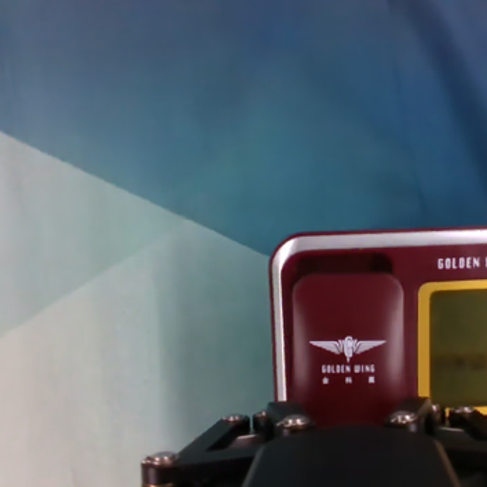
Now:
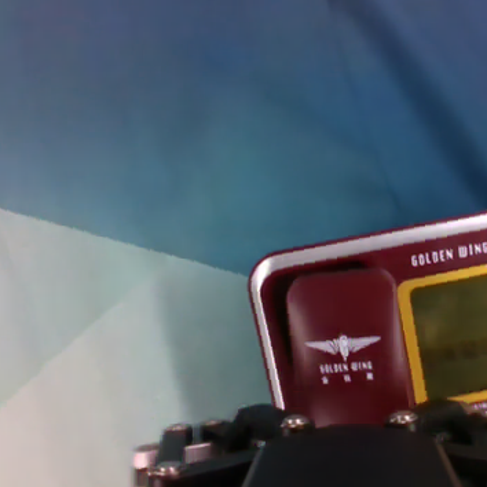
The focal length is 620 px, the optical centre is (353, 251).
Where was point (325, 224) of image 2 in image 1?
[348, 214]
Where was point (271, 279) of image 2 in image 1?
[293, 262]
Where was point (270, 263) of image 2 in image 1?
[294, 244]
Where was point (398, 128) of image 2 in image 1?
[436, 130]
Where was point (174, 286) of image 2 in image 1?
[185, 251]
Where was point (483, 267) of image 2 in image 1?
out of view
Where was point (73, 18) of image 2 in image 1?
out of view
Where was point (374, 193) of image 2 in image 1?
[402, 191]
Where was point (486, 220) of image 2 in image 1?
out of view
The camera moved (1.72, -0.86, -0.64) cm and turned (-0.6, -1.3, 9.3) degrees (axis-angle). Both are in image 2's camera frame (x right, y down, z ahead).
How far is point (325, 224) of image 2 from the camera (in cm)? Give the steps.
Same point in image 1: (348, 214)
Lens distortion: small
Corrected for the turn = (348, 214) rotated by (0.6, 1.3, -9.3) degrees = (356, 208)
Shift in x = 356 − 325 = 31 px
Pixels from centre = 356 − 353 = 3 px
Depth = (focal length × move right − pixels from centre × move ahead) / shift = (620 × 1.72 − 3 × (-0.64)) / 31 = (1066.4 − (-1.92)) / 31 = 1068.32 / 31 = 34.5 cm
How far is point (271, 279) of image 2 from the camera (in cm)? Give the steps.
Same point in image 1: (293, 262)
Lens distortion: small
Corrected for the turn = (293, 262) rotated by (0.6, 1.3, -9.3) degrees = (309, 264)
Shift in x = 309 − 271 = 38 px
Pixels from centre = 309 − 353 = -44 px
Depth = (focal length × move right − pixels from centre × move ahead) / shift = (620 × 1.72 − (-44) × (-0.64)) / 38 = (1066.4 − 28.16) / 38 = 1038.24 / 38 = 27.3 cm
